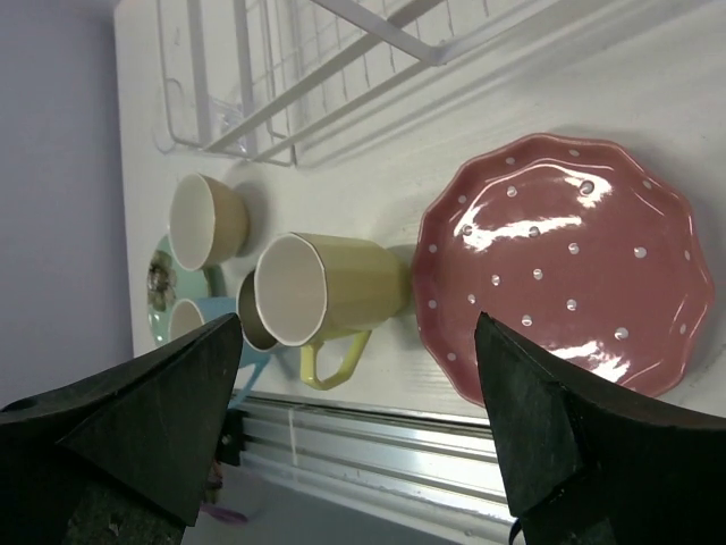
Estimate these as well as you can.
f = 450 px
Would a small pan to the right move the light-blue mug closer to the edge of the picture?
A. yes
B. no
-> A. yes
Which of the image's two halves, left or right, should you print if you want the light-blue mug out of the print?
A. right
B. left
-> A. right
